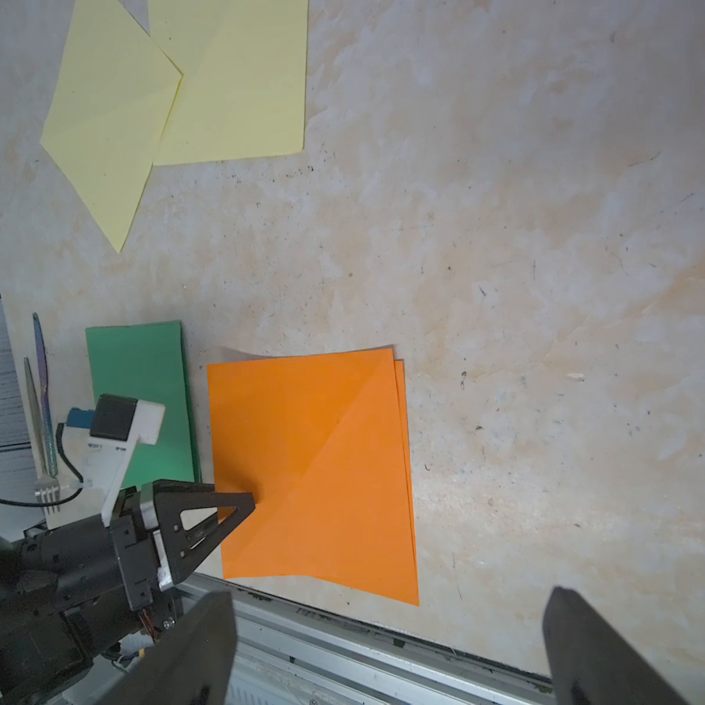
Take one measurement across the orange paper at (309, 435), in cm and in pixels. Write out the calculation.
True size ≈ 19.3 cm
Edge pixels: (304, 357), (319, 578)
Apparent size = √((319 − 304)² + (578 − 357)²) = 222 px
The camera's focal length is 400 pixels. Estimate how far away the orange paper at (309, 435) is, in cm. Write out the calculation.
Distance from the camera = focal length × true size / apparent size = 400 × 19.3 / 222 = 34.8 cm
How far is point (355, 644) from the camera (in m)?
0.354
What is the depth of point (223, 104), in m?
0.346
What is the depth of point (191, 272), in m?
0.394
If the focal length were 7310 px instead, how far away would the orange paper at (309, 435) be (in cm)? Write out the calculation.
Distance from the camera = focal length × true size / apparent size = 7310 × 19.3 / 222 = 635.5 cm
